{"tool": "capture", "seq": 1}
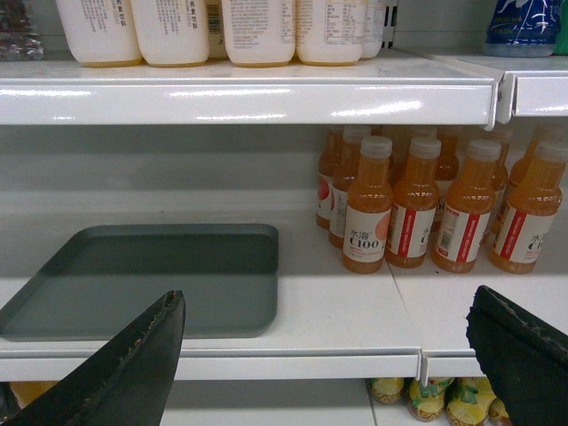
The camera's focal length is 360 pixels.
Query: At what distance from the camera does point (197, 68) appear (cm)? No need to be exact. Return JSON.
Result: {"result_cm": 31}
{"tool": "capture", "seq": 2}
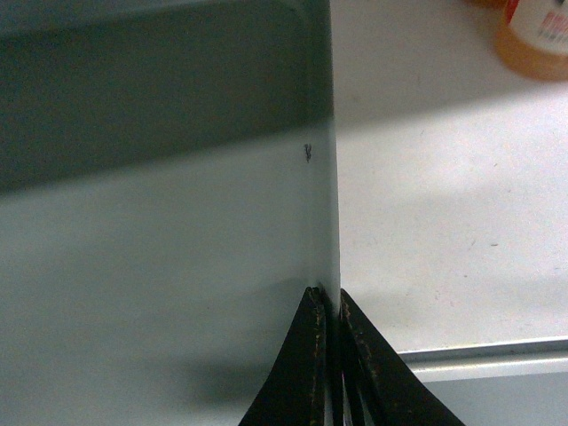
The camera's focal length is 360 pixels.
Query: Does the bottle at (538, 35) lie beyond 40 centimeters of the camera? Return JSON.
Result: {"result": false}
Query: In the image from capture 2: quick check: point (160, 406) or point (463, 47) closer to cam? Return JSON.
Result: {"result": "point (160, 406)"}
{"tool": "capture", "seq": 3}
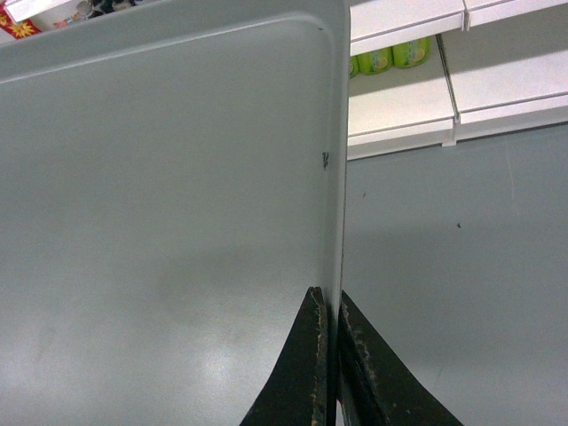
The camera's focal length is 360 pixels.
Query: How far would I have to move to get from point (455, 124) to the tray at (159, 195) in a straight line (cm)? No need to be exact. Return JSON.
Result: {"result_cm": 89}
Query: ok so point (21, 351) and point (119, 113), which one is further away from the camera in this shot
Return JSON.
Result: {"result": "point (119, 113)"}
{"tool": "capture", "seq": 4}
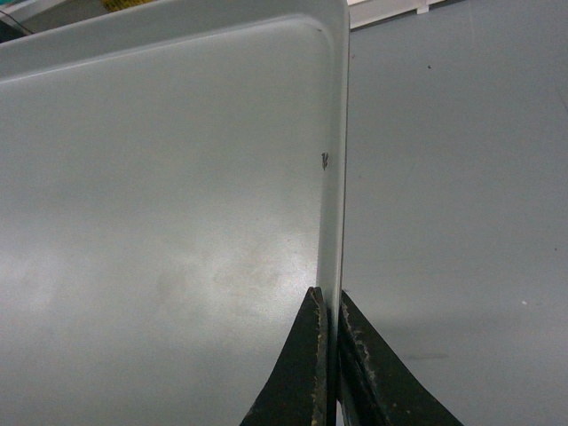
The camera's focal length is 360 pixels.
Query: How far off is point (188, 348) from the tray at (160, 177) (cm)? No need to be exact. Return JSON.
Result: {"result_cm": 7}
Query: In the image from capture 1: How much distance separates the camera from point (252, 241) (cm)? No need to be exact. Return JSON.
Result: {"result_cm": 60}
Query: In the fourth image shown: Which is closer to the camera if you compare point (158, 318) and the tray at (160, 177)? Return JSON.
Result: {"result": "point (158, 318)"}
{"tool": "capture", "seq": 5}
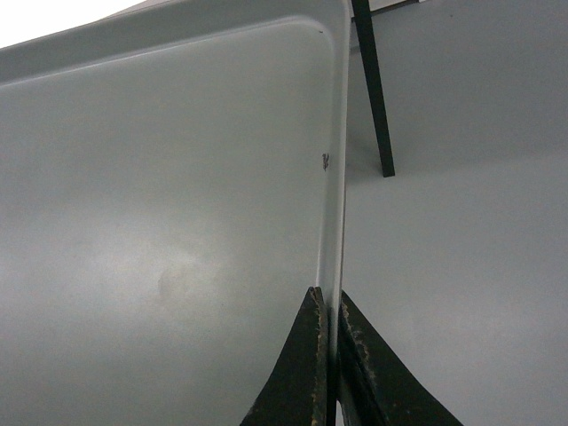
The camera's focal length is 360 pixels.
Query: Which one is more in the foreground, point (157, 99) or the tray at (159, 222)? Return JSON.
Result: {"result": "tray at (159, 222)"}
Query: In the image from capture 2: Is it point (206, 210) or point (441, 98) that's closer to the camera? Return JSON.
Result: {"result": "point (206, 210)"}
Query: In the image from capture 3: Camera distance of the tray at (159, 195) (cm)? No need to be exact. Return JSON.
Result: {"result_cm": 14}
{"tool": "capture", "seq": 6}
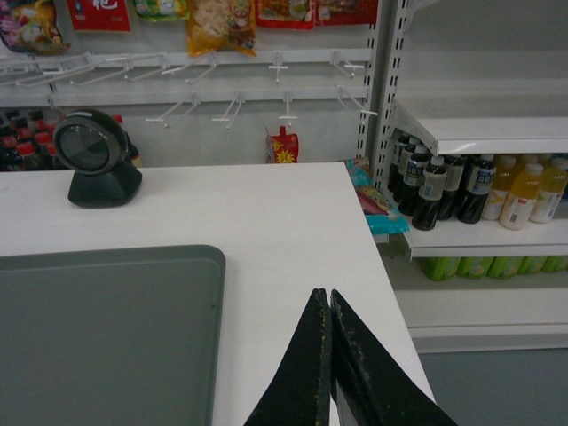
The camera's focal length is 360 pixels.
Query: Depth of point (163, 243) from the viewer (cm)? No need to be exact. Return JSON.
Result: {"result_cm": 46}
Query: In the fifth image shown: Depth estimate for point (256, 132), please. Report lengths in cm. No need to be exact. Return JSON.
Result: {"result_cm": 14}
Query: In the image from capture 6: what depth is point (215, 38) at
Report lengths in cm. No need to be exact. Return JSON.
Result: {"result_cm": 88}
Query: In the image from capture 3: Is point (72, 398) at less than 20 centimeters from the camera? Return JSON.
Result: {"result": true}
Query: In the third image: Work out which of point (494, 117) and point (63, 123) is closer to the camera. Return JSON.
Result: {"result": "point (63, 123)"}
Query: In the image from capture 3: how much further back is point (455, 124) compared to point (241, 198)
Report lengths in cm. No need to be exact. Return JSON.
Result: {"result_cm": 74}
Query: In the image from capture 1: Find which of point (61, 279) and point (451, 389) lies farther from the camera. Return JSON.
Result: {"result": "point (451, 389)"}
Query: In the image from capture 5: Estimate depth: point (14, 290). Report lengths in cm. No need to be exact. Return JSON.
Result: {"result_cm": 14}
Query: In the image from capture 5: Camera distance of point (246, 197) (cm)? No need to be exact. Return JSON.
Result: {"result_cm": 13}
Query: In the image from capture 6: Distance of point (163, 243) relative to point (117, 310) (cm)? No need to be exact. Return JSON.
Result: {"result_cm": 12}
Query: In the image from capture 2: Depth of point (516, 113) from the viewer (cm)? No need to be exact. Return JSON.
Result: {"result_cm": 21}
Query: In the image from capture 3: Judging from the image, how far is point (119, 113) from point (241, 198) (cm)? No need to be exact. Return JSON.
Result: {"result_cm": 9}
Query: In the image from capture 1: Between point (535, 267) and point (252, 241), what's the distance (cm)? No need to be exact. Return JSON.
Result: {"result_cm": 45}
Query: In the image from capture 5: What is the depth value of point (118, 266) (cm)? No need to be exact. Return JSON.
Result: {"result_cm": 13}
